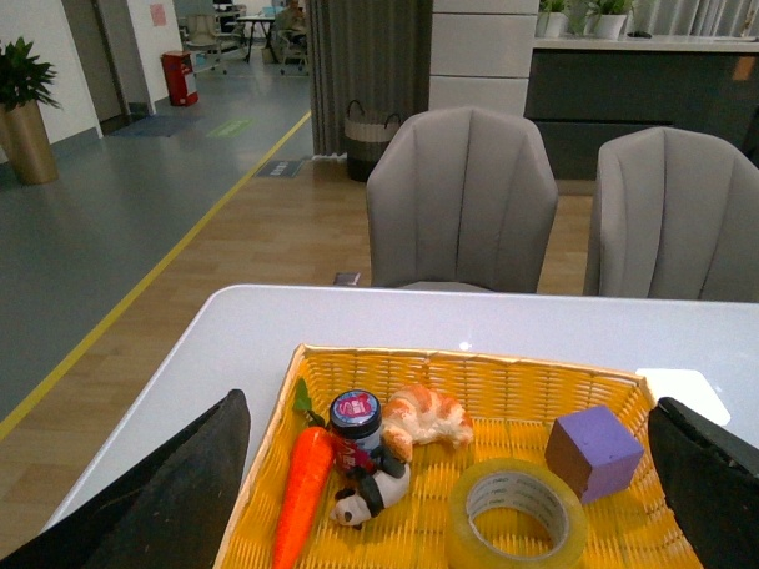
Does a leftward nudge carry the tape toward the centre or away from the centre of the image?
Toward the centre
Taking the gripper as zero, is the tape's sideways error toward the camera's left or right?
Right
